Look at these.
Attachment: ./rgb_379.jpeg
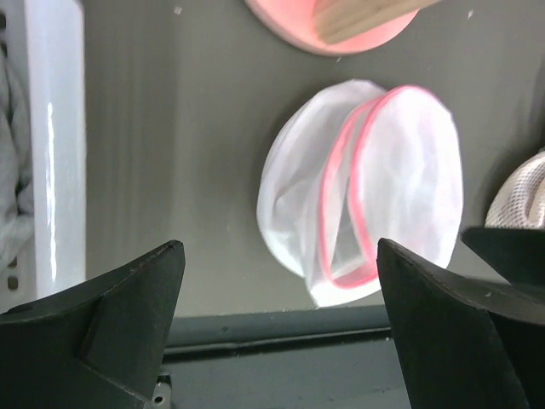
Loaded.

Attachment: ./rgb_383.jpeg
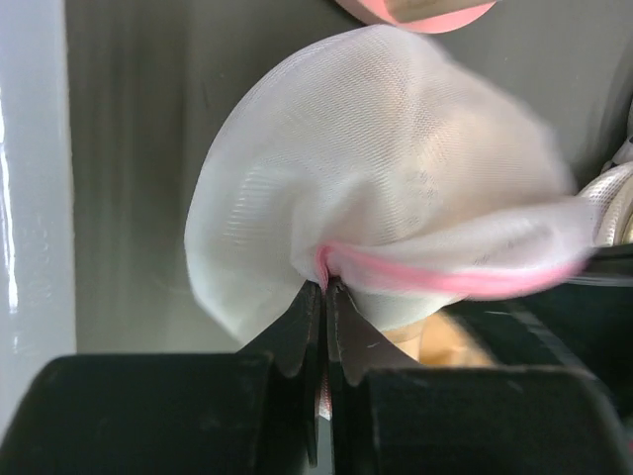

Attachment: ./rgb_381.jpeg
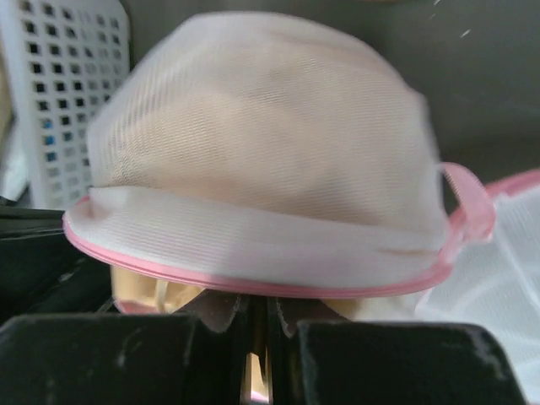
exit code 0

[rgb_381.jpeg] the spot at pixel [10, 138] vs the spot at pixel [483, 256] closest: spot at pixel [483, 256]
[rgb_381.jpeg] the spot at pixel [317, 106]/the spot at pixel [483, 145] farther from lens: spot at pixel [483, 145]
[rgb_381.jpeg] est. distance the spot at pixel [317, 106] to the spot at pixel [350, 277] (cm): 5.7
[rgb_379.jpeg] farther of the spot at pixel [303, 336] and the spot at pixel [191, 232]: spot at pixel [303, 336]
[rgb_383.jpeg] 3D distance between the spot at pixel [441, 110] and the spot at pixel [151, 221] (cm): 14.5
